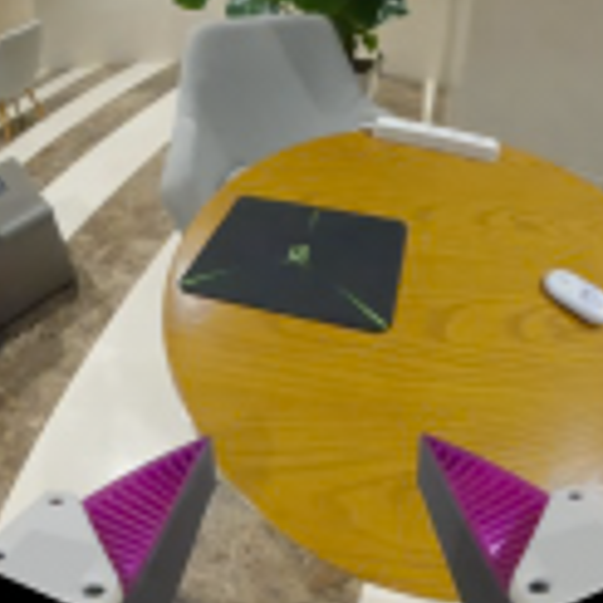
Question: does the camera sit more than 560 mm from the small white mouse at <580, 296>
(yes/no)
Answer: No.

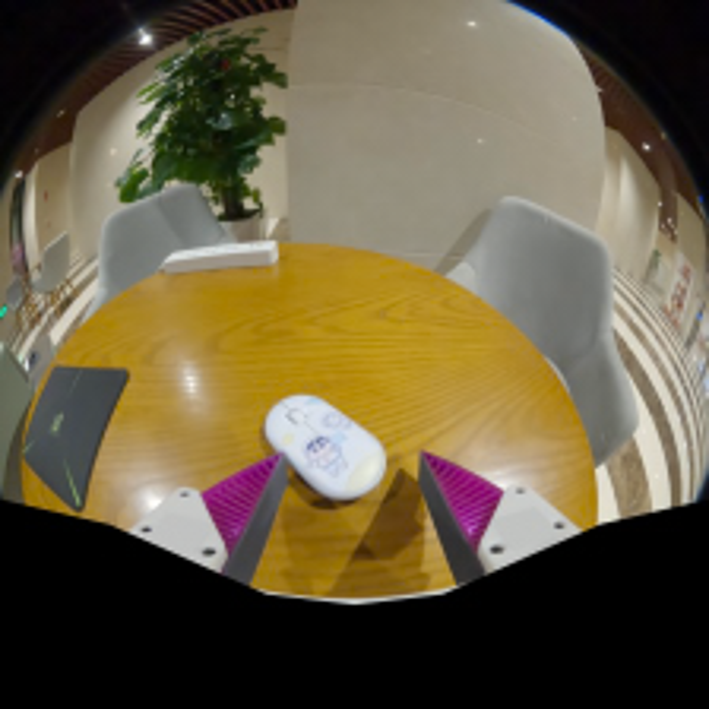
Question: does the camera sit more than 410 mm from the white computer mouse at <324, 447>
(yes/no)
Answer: No.

